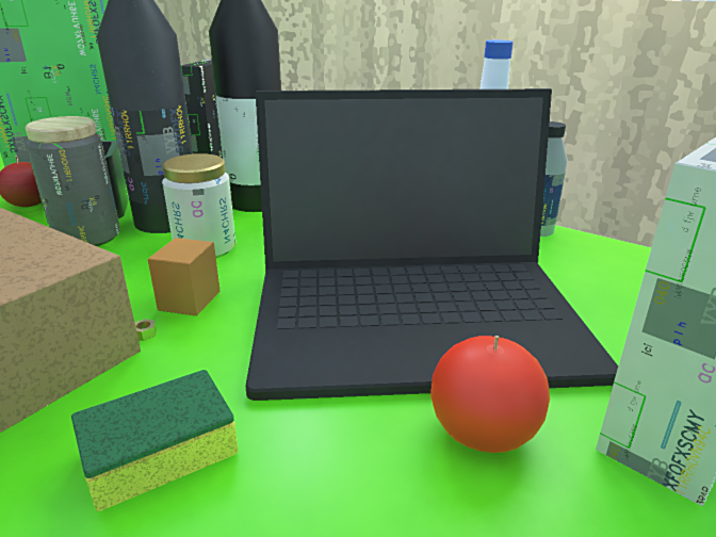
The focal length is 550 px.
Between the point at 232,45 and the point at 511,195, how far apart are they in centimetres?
38.3

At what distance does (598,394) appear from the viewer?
0.435 meters

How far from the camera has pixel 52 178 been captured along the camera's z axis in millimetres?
619

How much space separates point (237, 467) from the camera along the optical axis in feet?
1.210

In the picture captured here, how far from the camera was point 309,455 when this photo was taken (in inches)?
14.89

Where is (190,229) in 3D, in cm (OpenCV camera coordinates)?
(-18.8, -4.4, 61.7)

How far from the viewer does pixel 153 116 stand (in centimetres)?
64.4

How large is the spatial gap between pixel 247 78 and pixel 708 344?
0.583 m

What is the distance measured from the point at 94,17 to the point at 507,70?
1.902ft

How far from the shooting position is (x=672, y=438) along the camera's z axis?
34.0 cm

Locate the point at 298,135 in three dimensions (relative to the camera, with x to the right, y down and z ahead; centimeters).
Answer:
(-6.0, -13.5, 56.1)

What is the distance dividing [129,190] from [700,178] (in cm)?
62.5

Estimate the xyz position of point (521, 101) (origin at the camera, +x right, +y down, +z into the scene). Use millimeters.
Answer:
(169, -172, 567)

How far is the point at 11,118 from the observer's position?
79.6cm

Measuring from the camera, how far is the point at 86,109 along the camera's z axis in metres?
0.824

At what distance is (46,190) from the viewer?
0.629 meters

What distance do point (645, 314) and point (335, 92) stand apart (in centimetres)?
36.2
